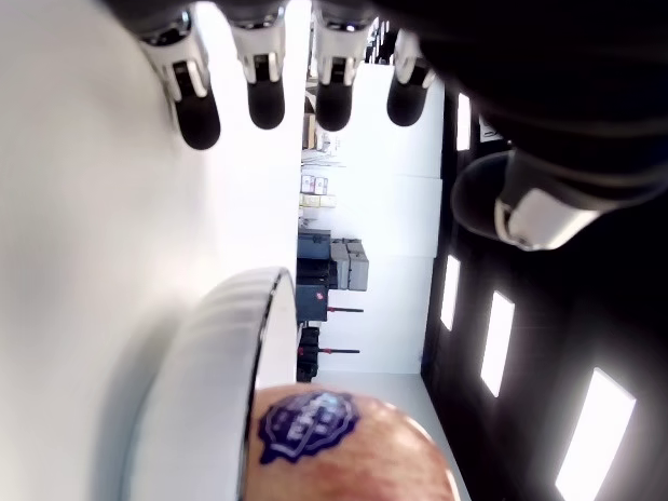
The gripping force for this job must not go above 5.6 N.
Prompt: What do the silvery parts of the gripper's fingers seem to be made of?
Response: Shiny metal

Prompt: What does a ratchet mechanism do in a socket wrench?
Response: It lets the handle swing back freely while turning the fastener in only one direction.

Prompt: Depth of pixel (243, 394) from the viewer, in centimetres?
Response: 7.5 cm

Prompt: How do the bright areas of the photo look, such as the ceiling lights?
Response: They look overexposed and almost pure white.

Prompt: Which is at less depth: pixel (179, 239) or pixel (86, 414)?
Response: Pixel (86, 414)

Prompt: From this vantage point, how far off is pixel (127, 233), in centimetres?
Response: 9.5 cm

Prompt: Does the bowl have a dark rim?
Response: Yes, a thin dark line runs along the edge of the bowl.

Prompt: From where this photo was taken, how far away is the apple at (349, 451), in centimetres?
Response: 7.2 cm

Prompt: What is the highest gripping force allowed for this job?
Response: The highest gripping force allowed is 5.6 N.

